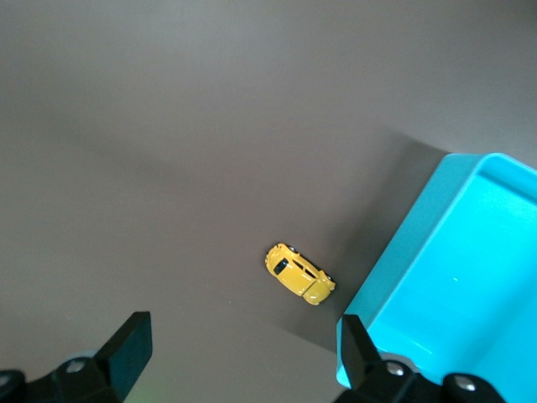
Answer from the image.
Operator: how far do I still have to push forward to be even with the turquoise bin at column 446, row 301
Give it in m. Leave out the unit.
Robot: 0.291
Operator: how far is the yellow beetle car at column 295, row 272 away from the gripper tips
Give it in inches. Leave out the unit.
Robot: 11.2
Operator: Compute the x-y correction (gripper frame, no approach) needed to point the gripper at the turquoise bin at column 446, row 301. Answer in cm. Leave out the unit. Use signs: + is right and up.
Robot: (27.0, -11.9)
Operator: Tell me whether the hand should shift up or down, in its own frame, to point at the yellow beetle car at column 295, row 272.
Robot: down
